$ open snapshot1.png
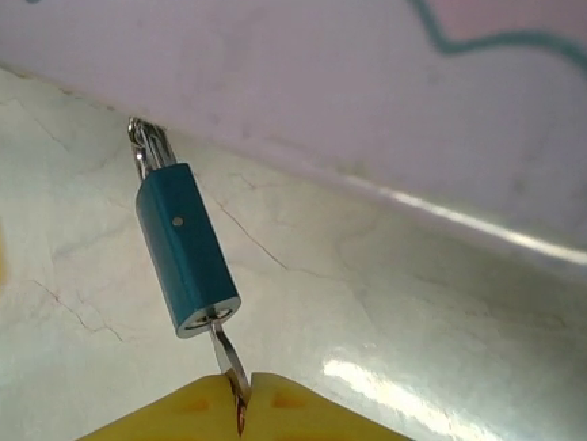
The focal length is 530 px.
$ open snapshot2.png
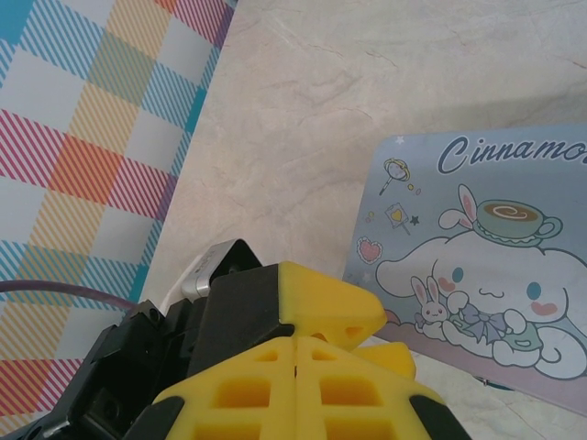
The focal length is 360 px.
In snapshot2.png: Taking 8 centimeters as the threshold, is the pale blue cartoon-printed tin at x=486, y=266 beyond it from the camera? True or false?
true
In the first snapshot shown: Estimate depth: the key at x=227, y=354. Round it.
9 centimeters
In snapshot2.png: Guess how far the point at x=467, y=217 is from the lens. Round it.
19 centimeters
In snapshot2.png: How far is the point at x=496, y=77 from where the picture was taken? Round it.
28 centimeters
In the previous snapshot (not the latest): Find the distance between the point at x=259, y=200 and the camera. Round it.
15 centimeters
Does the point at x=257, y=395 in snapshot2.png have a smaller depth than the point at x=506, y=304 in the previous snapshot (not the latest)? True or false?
true
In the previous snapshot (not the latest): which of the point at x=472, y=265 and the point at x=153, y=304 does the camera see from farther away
the point at x=153, y=304
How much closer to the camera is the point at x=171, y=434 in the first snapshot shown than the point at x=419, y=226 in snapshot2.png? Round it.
14 centimeters
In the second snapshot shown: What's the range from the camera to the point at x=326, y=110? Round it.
40 centimeters
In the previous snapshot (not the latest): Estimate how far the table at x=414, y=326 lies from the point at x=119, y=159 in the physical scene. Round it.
12 centimeters
